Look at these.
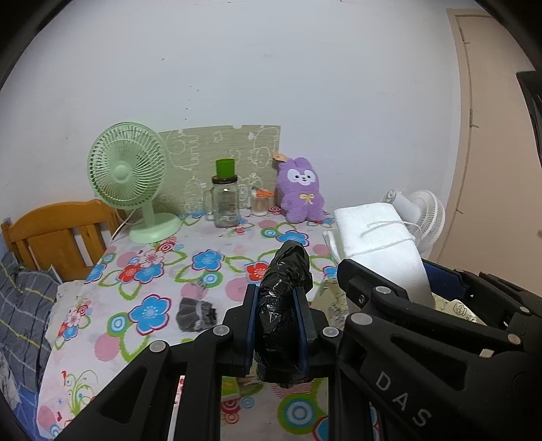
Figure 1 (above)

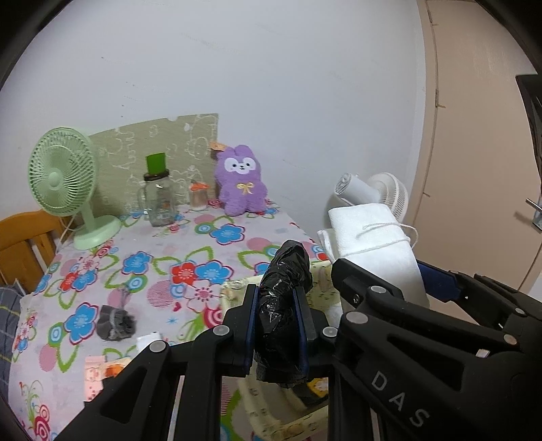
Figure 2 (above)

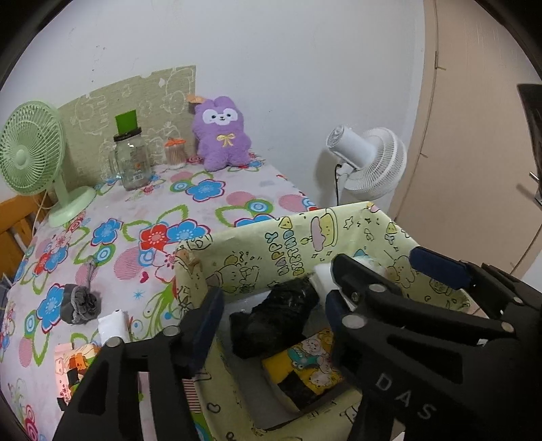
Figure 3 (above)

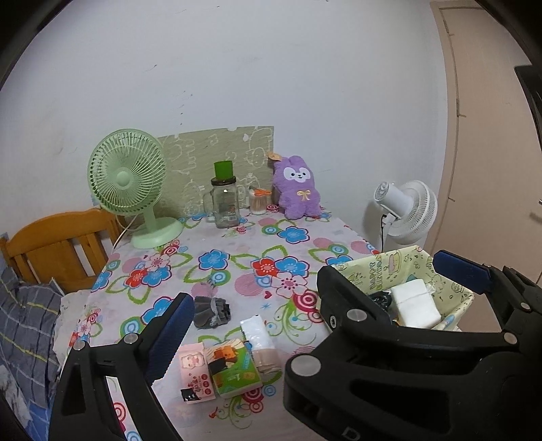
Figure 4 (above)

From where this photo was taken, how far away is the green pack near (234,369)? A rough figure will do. It's 0.21 m away.
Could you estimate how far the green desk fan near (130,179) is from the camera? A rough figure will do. About 0.37 m.
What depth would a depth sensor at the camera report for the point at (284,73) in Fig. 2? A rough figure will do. I'd estimate 0.53 m.
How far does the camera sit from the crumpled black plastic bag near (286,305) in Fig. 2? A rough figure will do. 0.10 m.
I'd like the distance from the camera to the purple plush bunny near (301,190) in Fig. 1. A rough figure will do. Roughly 0.61 m.
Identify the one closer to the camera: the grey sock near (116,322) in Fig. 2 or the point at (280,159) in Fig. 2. It looks like the grey sock near (116,322) in Fig. 2 is nearer.
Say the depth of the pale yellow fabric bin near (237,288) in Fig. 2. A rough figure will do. Roughly 0.21 m.
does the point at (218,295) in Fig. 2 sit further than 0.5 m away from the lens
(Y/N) N
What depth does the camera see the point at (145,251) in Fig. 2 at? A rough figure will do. The point at (145,251) in Fig. 2 sits about 0.40 m away.
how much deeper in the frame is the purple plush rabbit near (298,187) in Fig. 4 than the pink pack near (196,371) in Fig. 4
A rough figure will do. The gap is 0.41 m.
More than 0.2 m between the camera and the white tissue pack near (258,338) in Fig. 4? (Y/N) Y
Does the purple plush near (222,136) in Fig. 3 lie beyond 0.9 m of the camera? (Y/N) N
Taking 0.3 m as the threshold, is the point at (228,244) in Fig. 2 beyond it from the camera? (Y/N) Y
